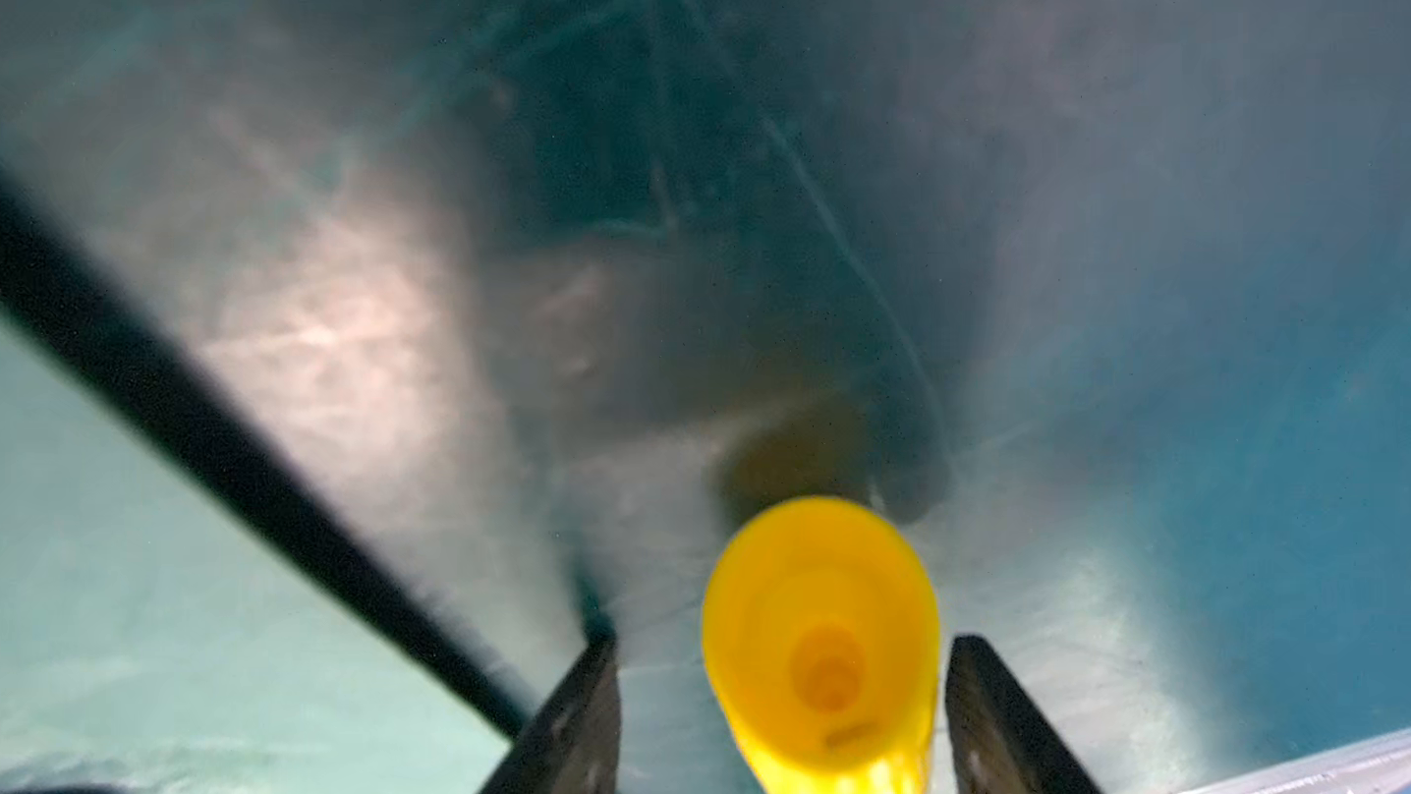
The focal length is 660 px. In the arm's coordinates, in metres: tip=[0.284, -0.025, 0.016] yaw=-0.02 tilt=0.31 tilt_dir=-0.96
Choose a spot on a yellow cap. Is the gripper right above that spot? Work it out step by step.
Yellow cap: pixel (819, 626)
Spot straight below the gripper: (788, 599)
Error right in the image: about -0.001 m
Error up in the image: about 0.026 m (measured parallel to the ground, though from here the point appears below the landing spot)
Image right, in the arm's axes = (cos(yaw), sin(yaw)) = (cos(-0.02), sin(-0.02)) = (1.000, -0.020)
Image up, in the arm's axes = (-sin(yaw), cos(yaw)) = (0.020, 1.000)
Move = error right * image right + error up * image up = -0.001 * (1.000, -0.020) + 0.026 * (0.020, 1.000) = (0.000, 0.026) m
Goal = tip + move = (0.284, -0.025) + (0.000, 0.026) = (0.284, 0.001) m
Distance to move = sqrt(0.000^2 + 0.026^2) = 0.026 m
Lined up (within 0.02 m)? 0.026 >= 0.02, so no
